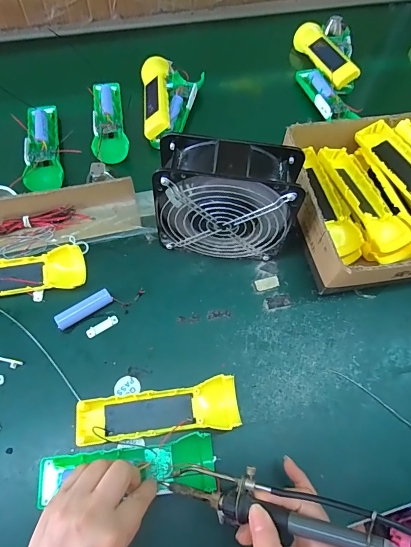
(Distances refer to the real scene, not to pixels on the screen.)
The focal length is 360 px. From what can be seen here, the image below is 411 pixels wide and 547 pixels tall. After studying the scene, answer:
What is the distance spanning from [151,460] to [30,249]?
0.295 m

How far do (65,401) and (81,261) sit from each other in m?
0.164

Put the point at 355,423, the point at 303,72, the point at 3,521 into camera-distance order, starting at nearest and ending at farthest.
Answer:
the point at 3,521, the point at 355,423, the point at 303,72

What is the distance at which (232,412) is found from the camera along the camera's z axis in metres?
0.379

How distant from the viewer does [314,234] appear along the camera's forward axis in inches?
16.88

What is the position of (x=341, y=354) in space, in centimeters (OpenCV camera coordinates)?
(15.9, 9.5, 42.4)

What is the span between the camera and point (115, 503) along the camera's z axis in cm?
27.3

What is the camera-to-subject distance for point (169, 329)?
426 millimetres

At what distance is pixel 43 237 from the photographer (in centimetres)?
46.5

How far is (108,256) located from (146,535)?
0.308m

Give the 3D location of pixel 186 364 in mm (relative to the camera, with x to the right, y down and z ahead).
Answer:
(-22, 103, 409)

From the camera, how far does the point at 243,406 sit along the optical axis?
39.1 cm

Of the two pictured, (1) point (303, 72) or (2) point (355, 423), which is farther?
(1) point (303, 72)

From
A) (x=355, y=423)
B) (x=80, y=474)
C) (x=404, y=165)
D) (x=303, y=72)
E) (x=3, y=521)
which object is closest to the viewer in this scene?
(x=80, y=474)

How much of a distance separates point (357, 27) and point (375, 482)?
1007mm

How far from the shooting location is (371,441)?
38.5cm

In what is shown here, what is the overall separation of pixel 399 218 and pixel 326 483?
0.309 meters

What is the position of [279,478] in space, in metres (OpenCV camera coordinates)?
(0.075, 0.209, 0.367)

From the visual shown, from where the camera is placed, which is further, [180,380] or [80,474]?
[180,380]

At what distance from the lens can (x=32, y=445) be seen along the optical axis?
0.369 metres

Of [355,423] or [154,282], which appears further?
[154,282]

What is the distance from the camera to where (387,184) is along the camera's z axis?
1.532ft

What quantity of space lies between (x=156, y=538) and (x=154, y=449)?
8.7 cm
